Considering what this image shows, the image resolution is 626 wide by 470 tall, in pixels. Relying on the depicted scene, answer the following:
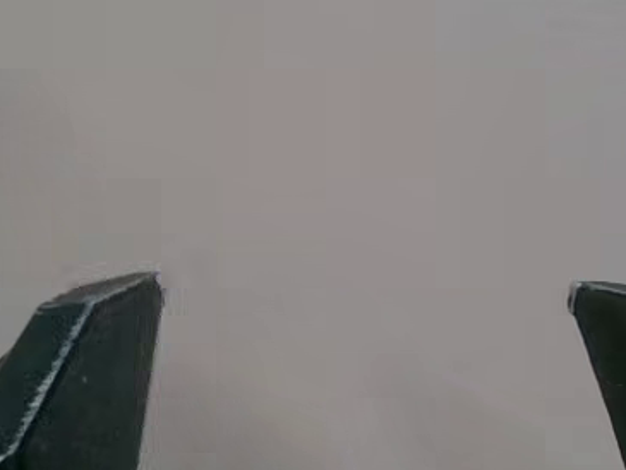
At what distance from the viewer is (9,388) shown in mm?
64

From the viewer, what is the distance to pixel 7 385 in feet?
0.211

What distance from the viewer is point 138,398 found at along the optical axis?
88 millimetres

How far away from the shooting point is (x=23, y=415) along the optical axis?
0.061 meters

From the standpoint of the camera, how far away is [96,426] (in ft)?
0.236

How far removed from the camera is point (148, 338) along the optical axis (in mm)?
94

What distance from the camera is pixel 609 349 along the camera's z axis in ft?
0.302
